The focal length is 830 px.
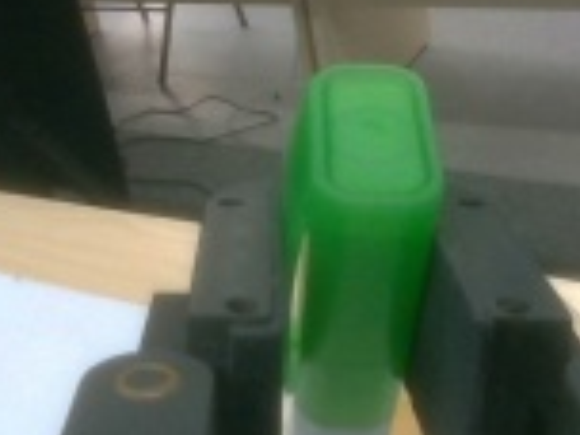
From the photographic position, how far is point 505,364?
0.248 ft

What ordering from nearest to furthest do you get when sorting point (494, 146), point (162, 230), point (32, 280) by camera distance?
point (32, 280)
point (162, 230)
point (494, 146)

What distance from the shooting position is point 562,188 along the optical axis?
5.197ft

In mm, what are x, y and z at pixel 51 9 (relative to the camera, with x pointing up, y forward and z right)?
(340, 1330, -389)

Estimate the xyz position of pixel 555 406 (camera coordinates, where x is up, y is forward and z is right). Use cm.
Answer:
(-1.7, 7.5, 2.4)

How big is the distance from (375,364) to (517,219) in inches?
58.57

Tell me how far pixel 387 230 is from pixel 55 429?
1.039 ft

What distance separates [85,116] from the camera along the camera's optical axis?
1.443 metres

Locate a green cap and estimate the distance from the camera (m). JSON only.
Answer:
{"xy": [360, 211], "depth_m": 0.087}

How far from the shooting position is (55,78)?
55.18 inches

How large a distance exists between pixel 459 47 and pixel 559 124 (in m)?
0.477

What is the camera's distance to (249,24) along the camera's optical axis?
247.7cm

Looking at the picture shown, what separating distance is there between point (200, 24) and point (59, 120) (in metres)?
1.187

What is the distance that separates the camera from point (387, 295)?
3.65 inches

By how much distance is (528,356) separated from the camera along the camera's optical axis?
0.075 m

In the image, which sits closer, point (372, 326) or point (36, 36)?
point (372, 326)

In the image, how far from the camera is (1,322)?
17.18 inches

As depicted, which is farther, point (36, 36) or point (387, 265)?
point (36, 36)
